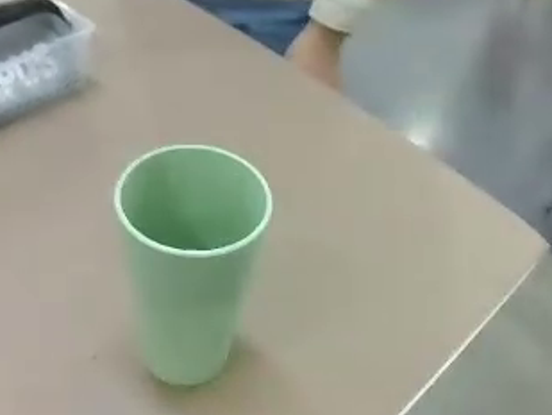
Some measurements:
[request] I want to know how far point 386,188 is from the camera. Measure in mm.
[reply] 628
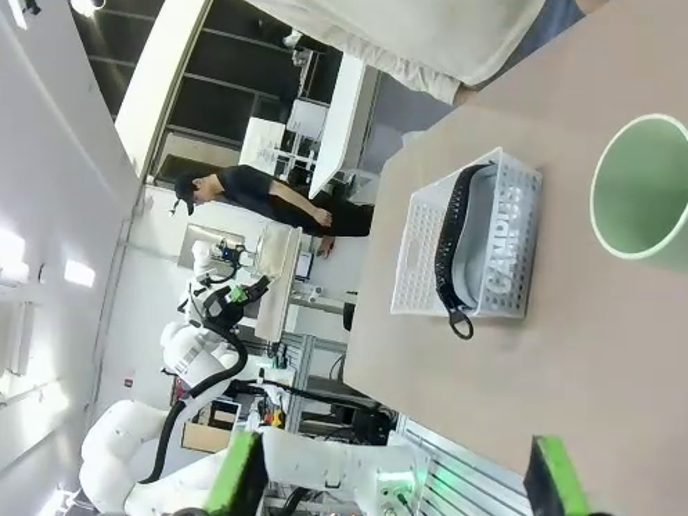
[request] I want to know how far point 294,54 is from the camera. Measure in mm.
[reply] 5374
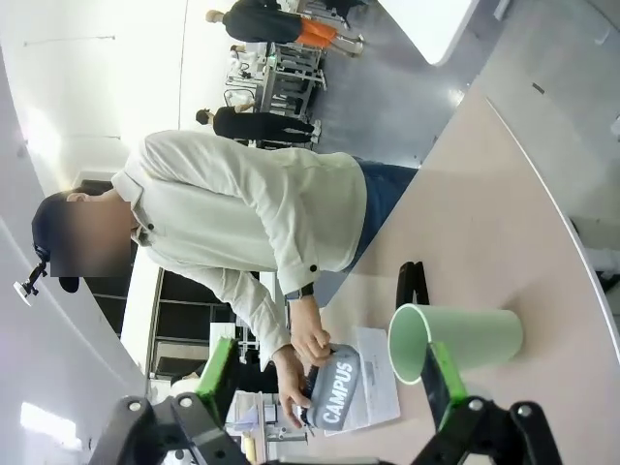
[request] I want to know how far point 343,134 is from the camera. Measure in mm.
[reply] 3617
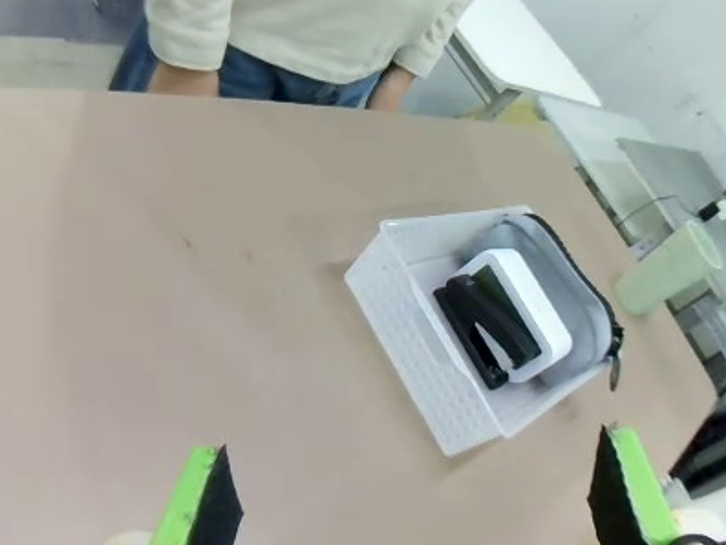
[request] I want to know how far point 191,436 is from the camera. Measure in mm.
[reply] 432
